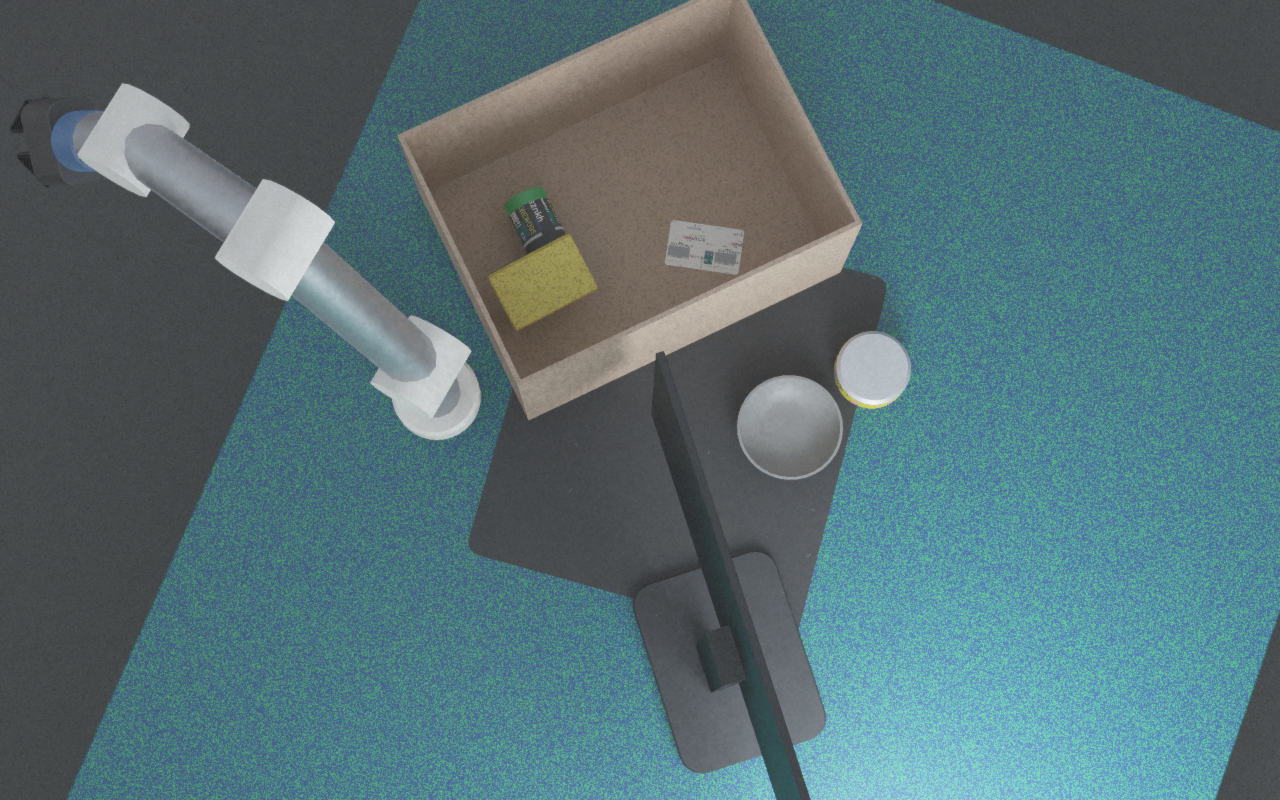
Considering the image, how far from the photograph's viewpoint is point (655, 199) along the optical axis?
2.30 m

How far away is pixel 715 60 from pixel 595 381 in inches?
16.51

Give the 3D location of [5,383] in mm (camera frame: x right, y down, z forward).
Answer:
(-949, -25, 2946)

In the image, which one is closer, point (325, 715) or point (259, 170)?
point (325, 715)

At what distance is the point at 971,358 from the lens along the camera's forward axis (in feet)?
7.46

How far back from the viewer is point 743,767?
7.194ft

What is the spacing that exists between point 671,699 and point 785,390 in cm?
37.3

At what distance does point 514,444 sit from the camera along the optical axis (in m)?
2.25

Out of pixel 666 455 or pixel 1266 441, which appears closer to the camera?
pixel 666 455

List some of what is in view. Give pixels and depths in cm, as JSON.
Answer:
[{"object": "sponge", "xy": [542, 282], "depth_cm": 219.5}, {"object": "monitor", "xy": [730, 649], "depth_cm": 193.6}]

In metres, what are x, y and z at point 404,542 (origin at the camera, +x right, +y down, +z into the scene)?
(-0.267, 0.162, 2.233)

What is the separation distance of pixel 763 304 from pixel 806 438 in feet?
0.53

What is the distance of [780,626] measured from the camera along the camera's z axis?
7.247ft

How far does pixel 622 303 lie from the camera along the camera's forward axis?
2278mm

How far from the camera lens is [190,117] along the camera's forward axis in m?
3.02

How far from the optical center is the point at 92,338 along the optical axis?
9.707 ft

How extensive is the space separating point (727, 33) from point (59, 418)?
1264 millimetres
